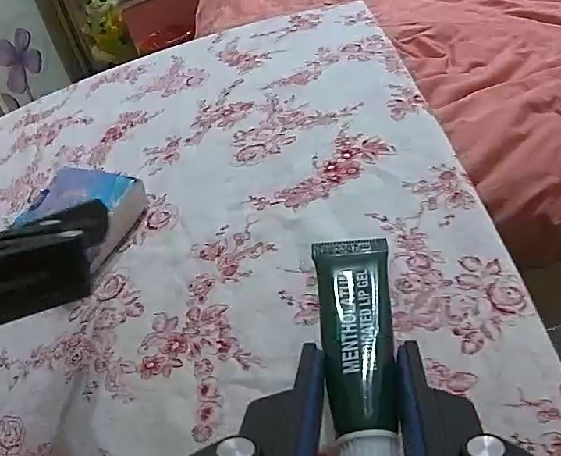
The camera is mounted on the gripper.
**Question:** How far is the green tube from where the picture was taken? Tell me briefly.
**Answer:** Roughly 11.9 centimetres.

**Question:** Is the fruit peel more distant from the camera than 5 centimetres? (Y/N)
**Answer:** I can't spot any fruit peel.

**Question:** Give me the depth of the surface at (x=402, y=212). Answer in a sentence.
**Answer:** I'd say 19.1 centimetres.

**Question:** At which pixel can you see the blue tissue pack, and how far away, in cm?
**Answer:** (x=115, y=194), 22.4 centimetres

